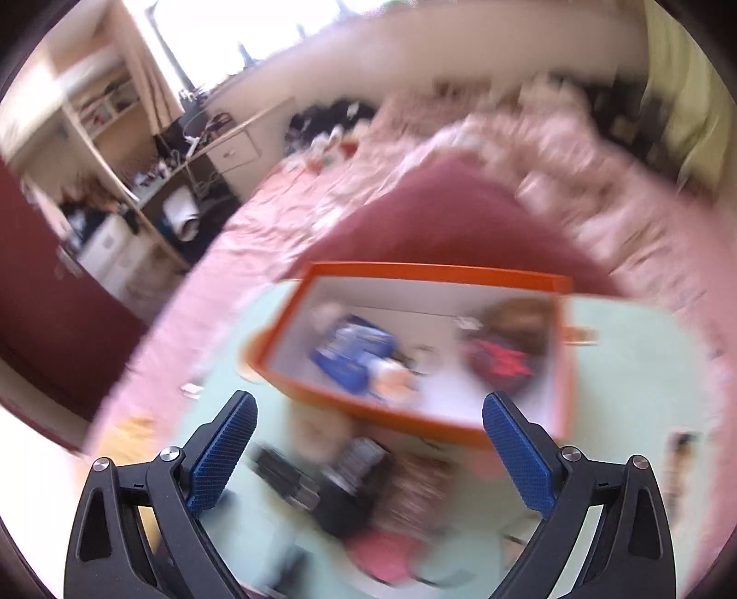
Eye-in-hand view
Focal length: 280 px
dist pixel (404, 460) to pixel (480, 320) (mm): 135
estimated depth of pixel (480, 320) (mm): 238
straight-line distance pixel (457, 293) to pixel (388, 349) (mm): 79
